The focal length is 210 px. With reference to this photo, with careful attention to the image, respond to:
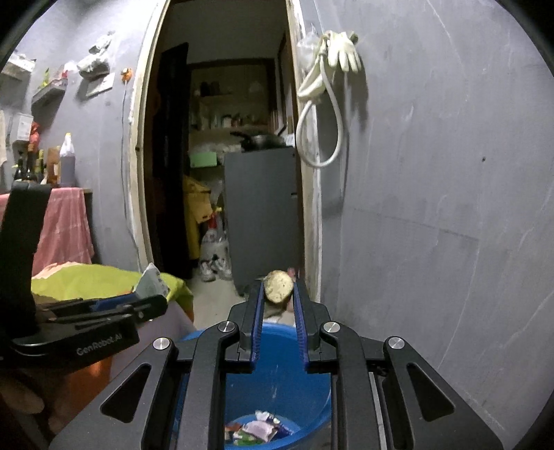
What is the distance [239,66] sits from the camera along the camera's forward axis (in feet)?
5.769

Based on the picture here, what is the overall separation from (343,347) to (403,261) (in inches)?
20.50

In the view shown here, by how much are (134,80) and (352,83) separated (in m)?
0.903

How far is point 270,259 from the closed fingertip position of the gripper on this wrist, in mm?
1107

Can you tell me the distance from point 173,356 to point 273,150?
117.9cm

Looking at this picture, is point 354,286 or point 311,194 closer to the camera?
point 354,286

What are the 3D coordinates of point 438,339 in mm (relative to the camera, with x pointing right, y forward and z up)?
(368, 326, -245)

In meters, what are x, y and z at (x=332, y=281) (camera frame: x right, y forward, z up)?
(0.252, 0.901, -0.226)

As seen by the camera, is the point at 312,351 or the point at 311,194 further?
the point at 311,194

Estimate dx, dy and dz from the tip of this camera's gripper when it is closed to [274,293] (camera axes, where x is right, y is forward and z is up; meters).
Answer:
(-0.001, -0.015, 0.002)

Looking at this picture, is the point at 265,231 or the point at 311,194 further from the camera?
the point at 265,231

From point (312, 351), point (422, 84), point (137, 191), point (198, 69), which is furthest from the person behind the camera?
point (198, 69)

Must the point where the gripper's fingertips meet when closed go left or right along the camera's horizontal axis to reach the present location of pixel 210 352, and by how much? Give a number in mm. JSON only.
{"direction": "left", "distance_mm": 23}

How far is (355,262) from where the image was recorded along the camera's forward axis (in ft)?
2.465

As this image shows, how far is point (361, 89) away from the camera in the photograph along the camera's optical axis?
21.36 inches

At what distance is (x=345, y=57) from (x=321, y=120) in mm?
304

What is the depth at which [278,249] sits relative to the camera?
1.229 metres

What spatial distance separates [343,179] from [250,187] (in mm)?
535

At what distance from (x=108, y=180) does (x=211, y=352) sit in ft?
3.077

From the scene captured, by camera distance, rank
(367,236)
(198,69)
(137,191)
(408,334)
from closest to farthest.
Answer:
1. (408,334)
2. (367,236)
3. (137,191)
4. (198,69)

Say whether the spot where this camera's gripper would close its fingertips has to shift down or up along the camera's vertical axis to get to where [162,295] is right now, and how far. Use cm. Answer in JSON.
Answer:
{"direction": "down", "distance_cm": 2.6}

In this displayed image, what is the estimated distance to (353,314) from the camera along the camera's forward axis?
766 mm

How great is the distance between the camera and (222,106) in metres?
1.839

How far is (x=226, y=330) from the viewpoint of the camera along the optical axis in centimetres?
7.5

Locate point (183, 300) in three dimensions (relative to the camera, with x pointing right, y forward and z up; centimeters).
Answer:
(-18.0, 37.4, -13.7)

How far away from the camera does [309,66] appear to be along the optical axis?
2.031 feet

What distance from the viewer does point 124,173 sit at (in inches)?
26.96
